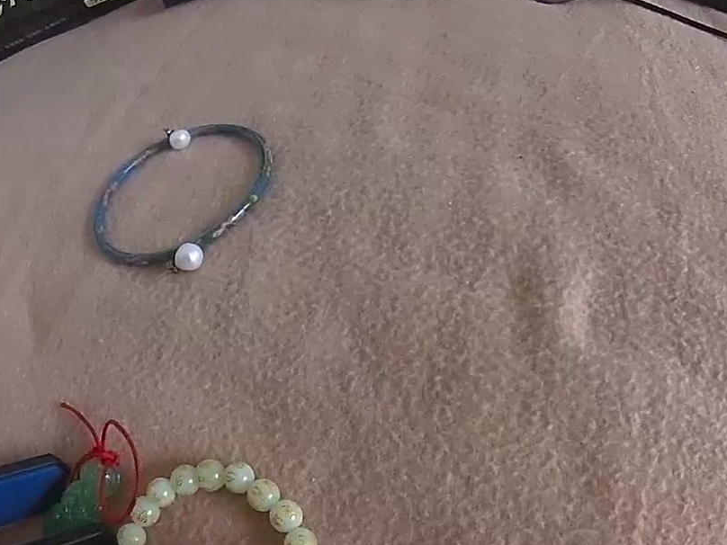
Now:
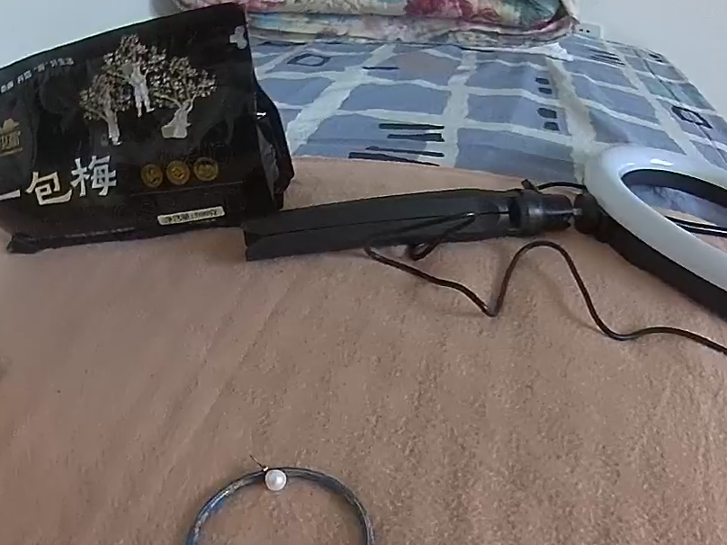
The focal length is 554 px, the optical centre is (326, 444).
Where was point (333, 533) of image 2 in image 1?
[233, 165]
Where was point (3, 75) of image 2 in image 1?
out of view
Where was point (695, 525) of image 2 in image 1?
[643, 131]
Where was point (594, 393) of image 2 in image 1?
[514, 34]
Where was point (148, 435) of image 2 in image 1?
[70, 148]
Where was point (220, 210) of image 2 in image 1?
out of view
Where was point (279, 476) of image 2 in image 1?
[182, 134]
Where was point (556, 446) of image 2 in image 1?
[471, 71]
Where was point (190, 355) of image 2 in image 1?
[111, 83]
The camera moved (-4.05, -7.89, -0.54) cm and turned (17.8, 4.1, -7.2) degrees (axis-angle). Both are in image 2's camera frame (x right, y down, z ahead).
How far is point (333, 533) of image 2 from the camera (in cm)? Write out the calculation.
In image 1: (233, 165)
Lens distortion: too large to triangulate
Estimated depth ≈ 20.4 cm
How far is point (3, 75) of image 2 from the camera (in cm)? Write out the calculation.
In image 1: out of view, so can't triangulate
Estimated depth ≈ 27.2 cm
